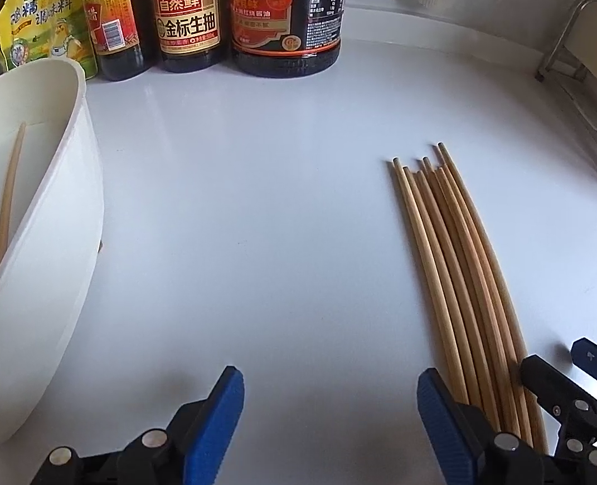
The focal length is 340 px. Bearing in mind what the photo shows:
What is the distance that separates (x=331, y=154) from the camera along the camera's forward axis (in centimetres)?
22.5

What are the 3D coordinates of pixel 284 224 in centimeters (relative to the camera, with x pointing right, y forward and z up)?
(-0.8, 19.3, 1.0)

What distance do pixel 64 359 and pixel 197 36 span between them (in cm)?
26.7

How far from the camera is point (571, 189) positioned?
229mm

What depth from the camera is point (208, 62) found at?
28.3 centimetres

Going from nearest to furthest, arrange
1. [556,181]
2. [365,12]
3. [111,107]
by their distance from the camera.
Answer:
[556,181]
[111,107]
[365,12]

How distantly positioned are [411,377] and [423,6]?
370 millimetres

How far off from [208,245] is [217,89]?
15.8cm

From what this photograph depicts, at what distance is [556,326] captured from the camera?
0.531ft

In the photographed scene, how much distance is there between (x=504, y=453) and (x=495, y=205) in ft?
0.63

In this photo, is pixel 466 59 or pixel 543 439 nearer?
pixel 543 439

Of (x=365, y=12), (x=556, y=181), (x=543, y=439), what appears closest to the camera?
(x=543, y=439)

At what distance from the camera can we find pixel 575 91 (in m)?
0.30

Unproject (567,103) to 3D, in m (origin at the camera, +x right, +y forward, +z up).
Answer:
(0.322, 0.300, 0.189)

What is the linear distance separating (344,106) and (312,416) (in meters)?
0.22

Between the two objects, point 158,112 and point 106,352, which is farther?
point 158,112

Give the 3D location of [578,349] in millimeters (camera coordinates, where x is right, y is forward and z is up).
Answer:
(163, 142, -58)

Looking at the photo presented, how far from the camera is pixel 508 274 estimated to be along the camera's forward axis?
0.591 ft

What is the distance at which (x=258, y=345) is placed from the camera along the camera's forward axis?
0.511 ft

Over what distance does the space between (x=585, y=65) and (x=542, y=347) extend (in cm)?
35.8

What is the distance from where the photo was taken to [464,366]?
5.80 inches

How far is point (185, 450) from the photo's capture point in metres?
0.07

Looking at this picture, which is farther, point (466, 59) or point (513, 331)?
point (466, 59)
